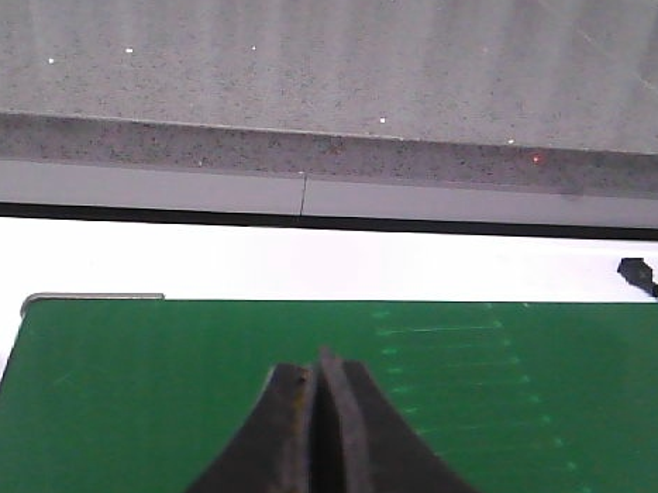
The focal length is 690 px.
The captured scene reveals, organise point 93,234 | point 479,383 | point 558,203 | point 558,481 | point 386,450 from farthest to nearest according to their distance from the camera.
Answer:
1. point 558,203
2. point 93,234
3. point 479,383
4. point 558,481
5. point 386,450

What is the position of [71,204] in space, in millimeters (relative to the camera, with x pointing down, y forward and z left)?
(-36, 591, 221)

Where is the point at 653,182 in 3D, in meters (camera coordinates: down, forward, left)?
(-0.057, 0.623, -0.286)

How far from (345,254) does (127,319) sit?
24.0 cm

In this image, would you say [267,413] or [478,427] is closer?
[267,413]

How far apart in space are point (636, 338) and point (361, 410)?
1.257ft

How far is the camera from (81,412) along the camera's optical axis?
0.335 metres

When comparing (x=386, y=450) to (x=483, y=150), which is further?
(x=483, y=150)

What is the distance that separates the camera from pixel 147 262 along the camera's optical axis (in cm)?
55.0

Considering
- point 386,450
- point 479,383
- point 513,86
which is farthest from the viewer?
point 513,86

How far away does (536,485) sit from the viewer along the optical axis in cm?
33.3

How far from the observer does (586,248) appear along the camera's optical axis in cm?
64.4

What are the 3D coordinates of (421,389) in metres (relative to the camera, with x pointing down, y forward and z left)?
(0.078, 0.376, -0.050)

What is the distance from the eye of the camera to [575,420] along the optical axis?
0.371 m

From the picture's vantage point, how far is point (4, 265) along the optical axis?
20.72 inches

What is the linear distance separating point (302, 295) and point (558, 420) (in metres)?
0.229

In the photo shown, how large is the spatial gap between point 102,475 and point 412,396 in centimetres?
16.0

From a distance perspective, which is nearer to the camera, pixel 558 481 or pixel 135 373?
pixel 558 481

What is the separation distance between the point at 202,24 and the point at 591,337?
53.0 cm

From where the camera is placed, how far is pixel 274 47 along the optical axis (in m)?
0.722

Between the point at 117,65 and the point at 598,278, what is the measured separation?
46.7cm

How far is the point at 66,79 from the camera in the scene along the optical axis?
0.589 metres

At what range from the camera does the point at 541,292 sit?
581 mm
